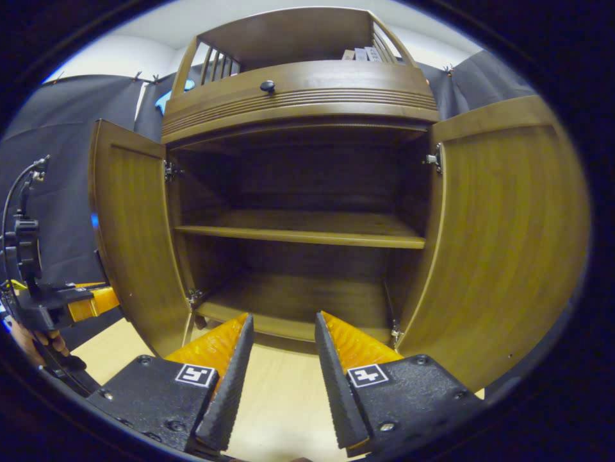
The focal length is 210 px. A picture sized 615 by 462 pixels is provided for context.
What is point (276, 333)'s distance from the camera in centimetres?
43.6

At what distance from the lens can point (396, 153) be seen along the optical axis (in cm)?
51.4

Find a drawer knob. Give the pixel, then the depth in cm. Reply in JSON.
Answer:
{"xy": [268, 85], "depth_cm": 25.3}

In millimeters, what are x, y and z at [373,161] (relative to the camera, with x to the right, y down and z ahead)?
(197, -227, 543)

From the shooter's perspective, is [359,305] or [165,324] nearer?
[165,324]

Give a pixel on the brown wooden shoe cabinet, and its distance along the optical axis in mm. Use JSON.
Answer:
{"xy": [298, 96], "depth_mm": 266}

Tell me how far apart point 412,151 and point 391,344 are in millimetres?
478

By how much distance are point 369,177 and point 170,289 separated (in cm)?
61.3

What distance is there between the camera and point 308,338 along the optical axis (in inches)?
16.72

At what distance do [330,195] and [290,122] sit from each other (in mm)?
330

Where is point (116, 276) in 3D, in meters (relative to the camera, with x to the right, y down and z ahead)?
(-0.298, 0.082, 0.211)

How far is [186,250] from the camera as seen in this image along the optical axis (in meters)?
0.434

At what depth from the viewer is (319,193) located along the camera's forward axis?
0.602 m

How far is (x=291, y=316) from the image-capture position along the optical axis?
1.664 ft

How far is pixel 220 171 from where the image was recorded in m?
0.541

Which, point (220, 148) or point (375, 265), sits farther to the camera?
point (375, 265)

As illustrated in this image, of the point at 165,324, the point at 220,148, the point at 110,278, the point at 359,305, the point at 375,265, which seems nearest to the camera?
the point at 110,278

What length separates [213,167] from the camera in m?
0.503

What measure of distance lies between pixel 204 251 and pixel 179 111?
420mm
